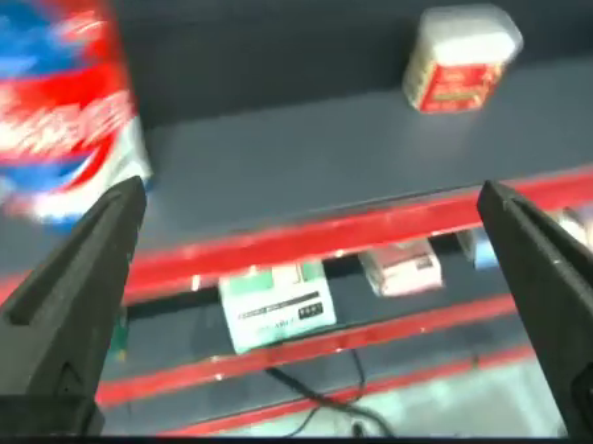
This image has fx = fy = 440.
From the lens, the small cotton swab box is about 38.6 cm away.
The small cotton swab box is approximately 8.6 cm in width.
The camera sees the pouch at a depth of 28.8 cm.
